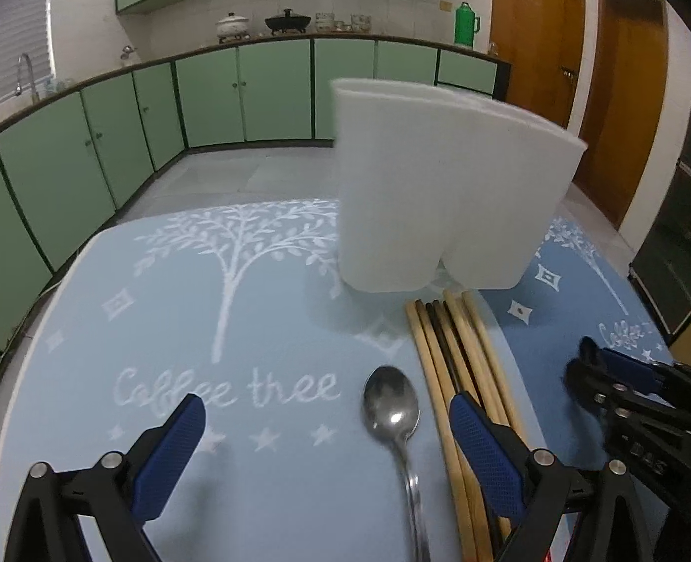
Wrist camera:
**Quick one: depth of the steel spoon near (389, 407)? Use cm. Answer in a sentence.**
Along the camera's viewing axis, the steel spoon near (389, 407) is 13.1 cm out.

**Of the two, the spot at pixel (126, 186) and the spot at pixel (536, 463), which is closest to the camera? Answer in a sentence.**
Of the spot at pixel (536, 463) and the spot at pixel (126, 186), the one nearer the lens is the spot at pixel (536, 463).

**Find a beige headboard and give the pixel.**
This photo doesn't show any beige headboard.

